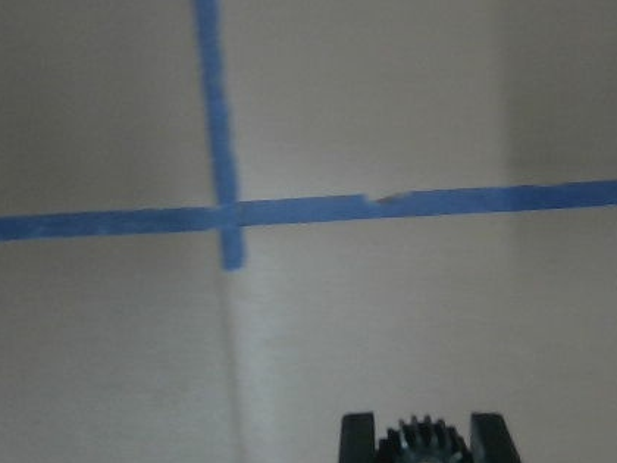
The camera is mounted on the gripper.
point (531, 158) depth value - 10.0 inches.
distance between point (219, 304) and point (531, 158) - 5.4 inches.
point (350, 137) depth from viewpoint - 10.3 inches.
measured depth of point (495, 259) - 10.3 inches.
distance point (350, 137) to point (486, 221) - 2.4 inches.
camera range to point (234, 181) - 10.7 inches.
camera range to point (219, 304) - 11.1 inches.
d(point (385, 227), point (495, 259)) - 1.8 inches.
